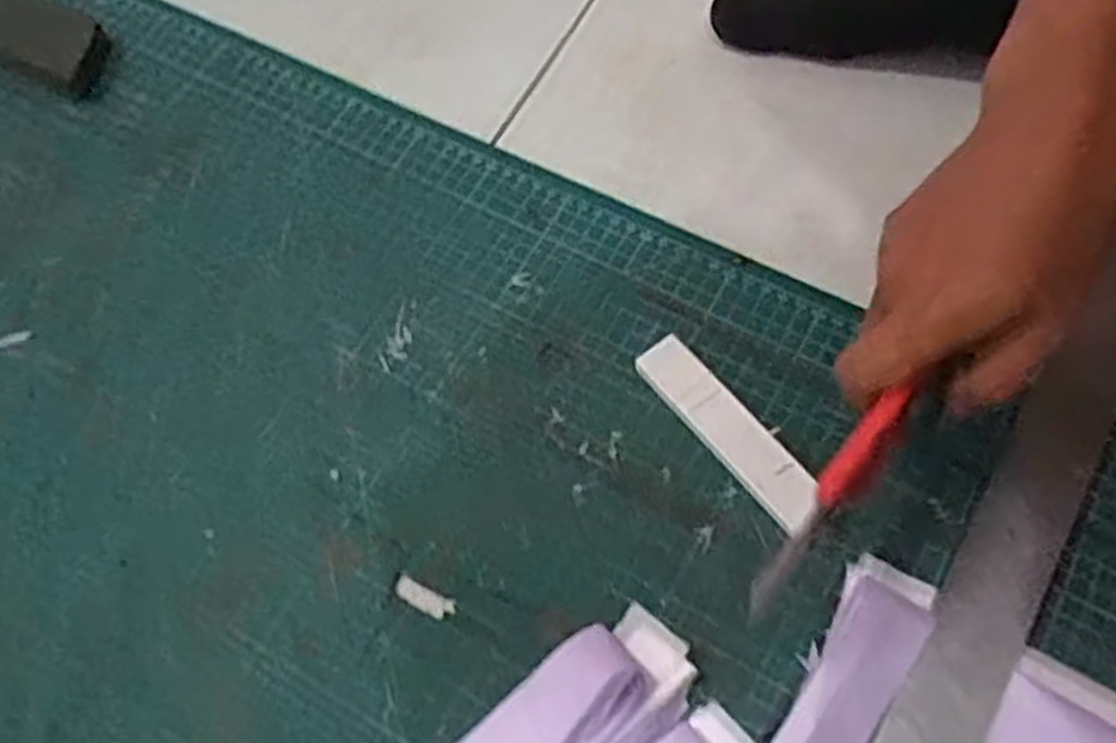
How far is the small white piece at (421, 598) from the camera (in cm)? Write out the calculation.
Edge pixels: (394, 584), (453, 615)
Actual size ≈ 3.1 cm
Size in the image = √((453 - 394)² + (615 - 584)²) = 67 px
Focal length ≈ 930 px
Distance = focal length × actual size / size in the image = 930 × 3.1 / 67 = 43.0 cm
